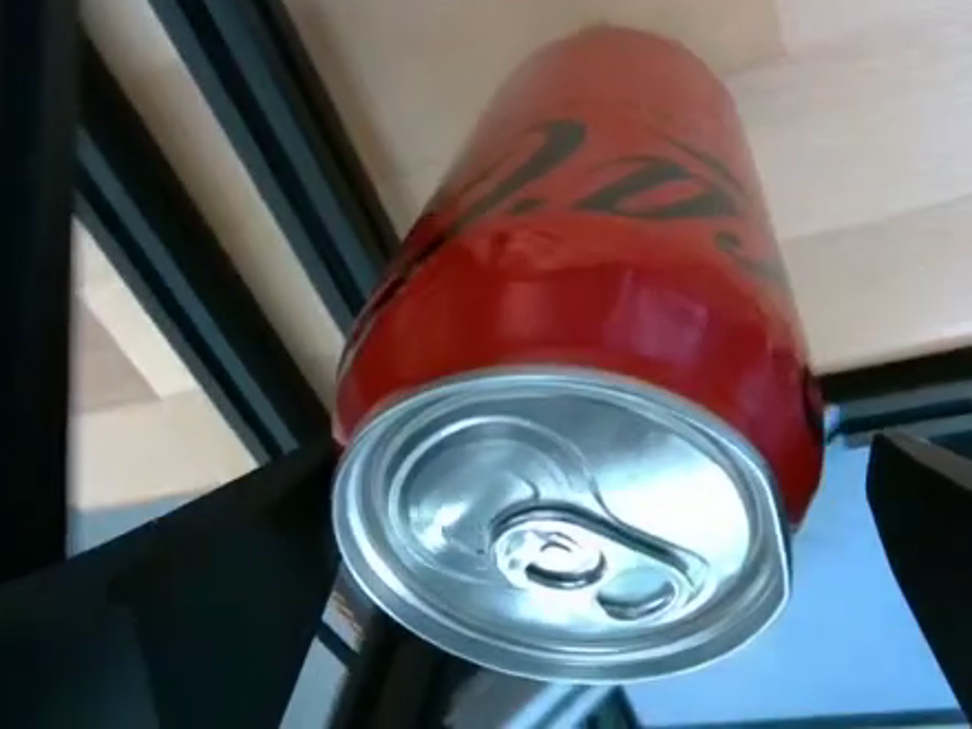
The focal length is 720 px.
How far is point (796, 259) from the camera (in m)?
0.200
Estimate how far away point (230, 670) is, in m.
0.072
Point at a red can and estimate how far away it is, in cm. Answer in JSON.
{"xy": [586, 263], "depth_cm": 8.1}
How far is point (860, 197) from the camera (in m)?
0.186
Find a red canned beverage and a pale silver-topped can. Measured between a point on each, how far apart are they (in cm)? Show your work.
Red canned beverage: pixel (577, 411), depth ≈ 7.9 cm
Pale silver-topped can: pixel (562, 531), depth ≈ 8.6 cm
Offset in the image plane ≈ 1.5 cm
Depth offset = 8.6 - 7.9 = 0.7 cm
Straight-line distance = sqrt(offset in the image plane^2 + depth offset^2) = sqrt(1.5^2 + 0.7^2) = 1.7 cm
